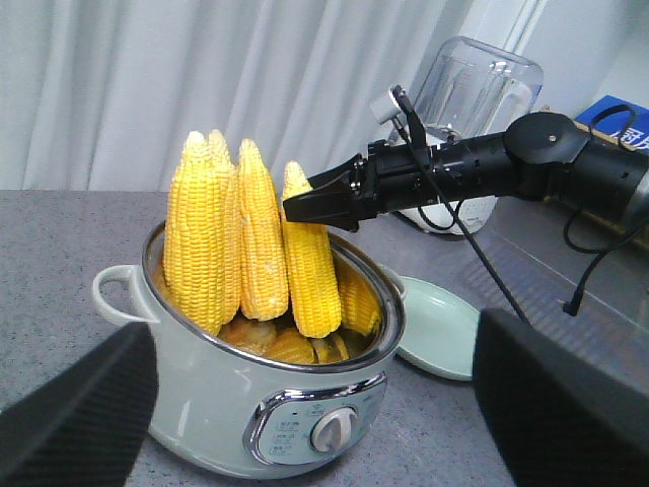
Up/down to aim the jaws at the pot (camera frame) - down
